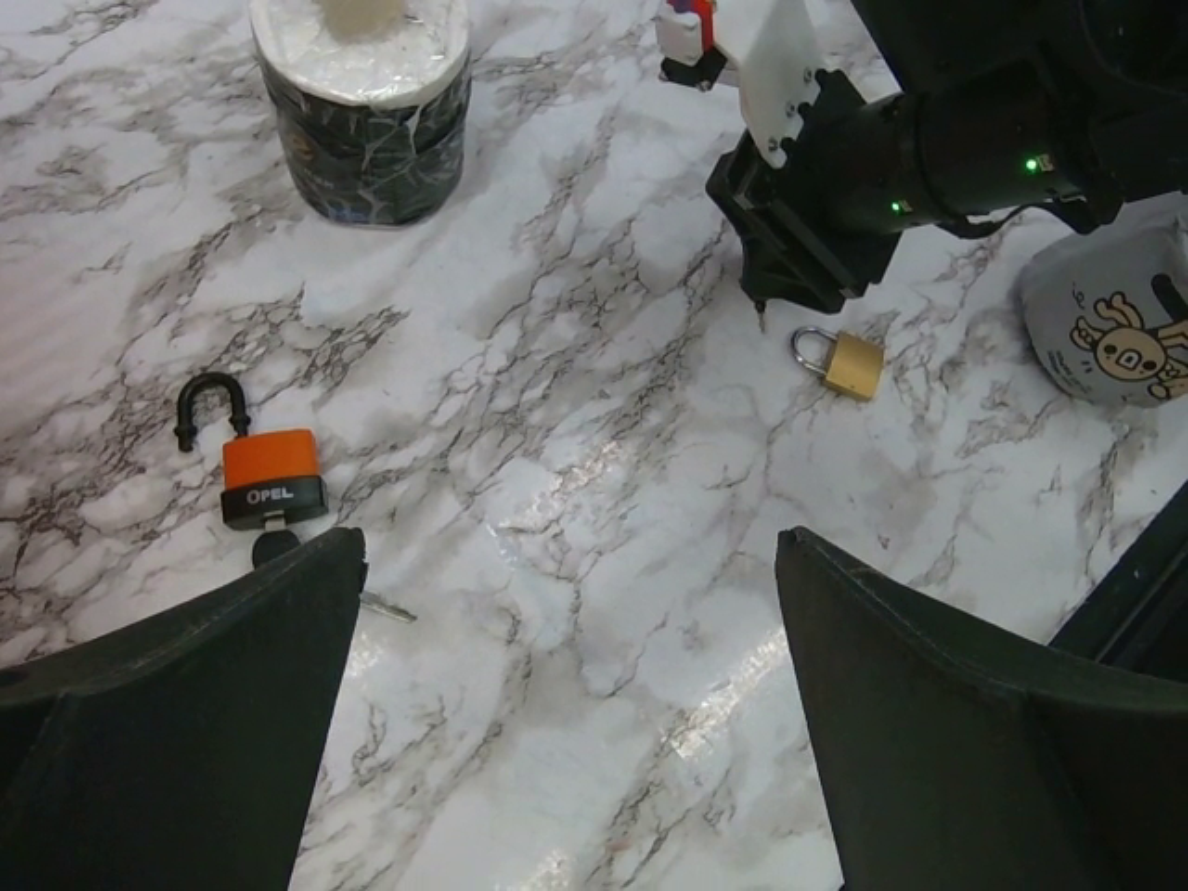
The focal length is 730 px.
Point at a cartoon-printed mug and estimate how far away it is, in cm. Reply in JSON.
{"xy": [1103, 296], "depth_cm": 41.9}
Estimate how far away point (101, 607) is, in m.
0.33
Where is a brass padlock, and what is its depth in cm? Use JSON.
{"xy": [851, 370], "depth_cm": 43.5}
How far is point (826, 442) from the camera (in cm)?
43.2
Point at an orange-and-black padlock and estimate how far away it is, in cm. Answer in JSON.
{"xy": [270, 468], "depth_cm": 34.4}
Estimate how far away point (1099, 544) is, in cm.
45.1
